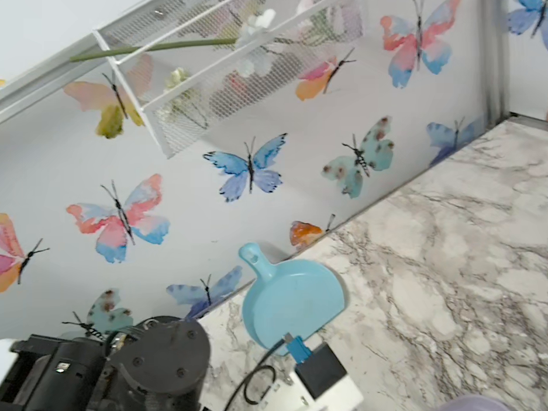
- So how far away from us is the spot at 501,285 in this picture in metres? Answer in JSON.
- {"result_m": 0.484}
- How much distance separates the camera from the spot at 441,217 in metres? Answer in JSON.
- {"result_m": 0.615}
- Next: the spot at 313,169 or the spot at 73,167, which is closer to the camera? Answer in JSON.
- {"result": "spot at 73,167"}
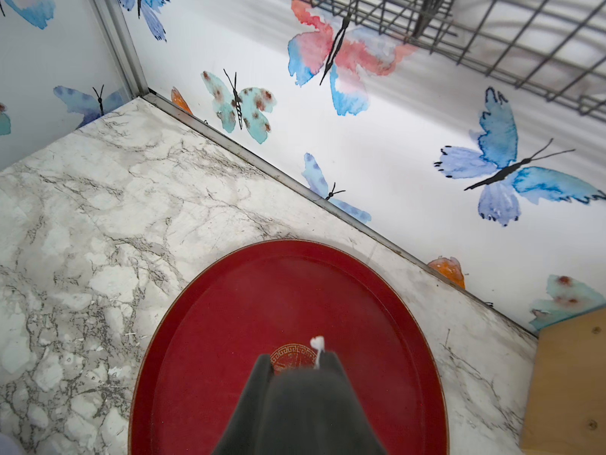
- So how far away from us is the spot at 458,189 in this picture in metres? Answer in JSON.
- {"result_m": 0.309}
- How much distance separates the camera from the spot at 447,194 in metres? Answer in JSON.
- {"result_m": 0.319}
